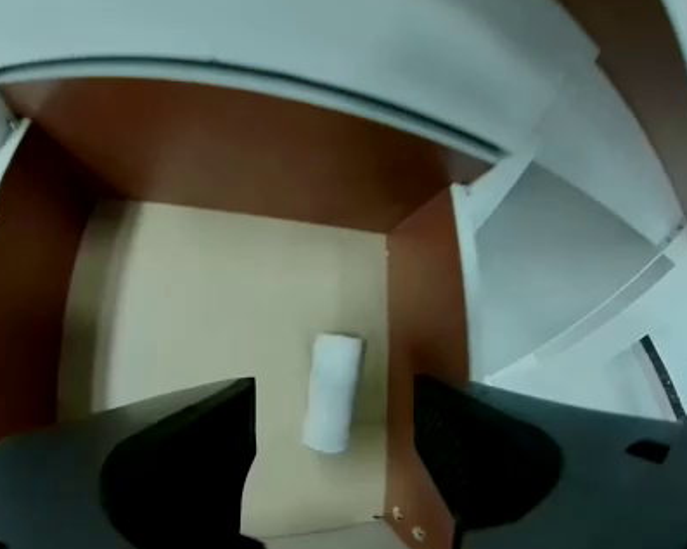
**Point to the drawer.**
173,298

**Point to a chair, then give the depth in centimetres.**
This photo doesn't show any chair.

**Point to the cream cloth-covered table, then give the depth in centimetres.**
I don't see a cream cloth-covered table.

